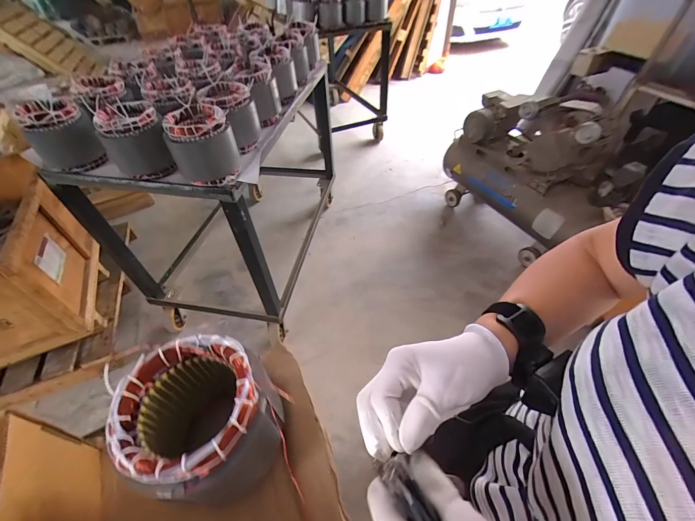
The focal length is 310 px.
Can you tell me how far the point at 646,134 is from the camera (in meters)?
1.676

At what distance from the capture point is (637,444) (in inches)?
6.74

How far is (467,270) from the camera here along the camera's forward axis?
1.878m

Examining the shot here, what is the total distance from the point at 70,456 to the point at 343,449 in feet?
3.116

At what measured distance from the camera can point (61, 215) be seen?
1387mm

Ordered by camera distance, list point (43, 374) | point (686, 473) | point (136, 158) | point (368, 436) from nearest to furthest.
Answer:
point (686, 473), point (368, 436), point (136, 158), point (43, 374)

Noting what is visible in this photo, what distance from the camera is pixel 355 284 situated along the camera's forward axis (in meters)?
1.722

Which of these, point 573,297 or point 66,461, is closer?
point 573,297

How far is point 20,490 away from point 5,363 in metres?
1.442

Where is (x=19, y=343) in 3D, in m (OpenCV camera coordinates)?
(-1.284, 0.325, 1.204)

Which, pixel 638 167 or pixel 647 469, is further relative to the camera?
pixel 638 167

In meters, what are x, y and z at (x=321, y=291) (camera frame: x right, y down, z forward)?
(-0.141, 0.169, 1.696)

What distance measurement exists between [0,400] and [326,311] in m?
1.379

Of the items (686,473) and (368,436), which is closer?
(686,473)

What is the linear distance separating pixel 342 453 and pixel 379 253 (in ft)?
3.434

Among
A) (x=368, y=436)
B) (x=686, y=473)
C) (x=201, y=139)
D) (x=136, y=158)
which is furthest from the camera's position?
(x=136, y=158)

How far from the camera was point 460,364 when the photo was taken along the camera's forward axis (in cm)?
23.8

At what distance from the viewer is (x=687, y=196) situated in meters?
0.211

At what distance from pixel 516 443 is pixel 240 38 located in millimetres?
1564

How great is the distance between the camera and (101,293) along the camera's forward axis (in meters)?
1.541

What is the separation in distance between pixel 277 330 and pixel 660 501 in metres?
1.299

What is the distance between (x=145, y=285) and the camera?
129.5 cm

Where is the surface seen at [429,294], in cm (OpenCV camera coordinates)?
(45.4, 18.7, 171.1)
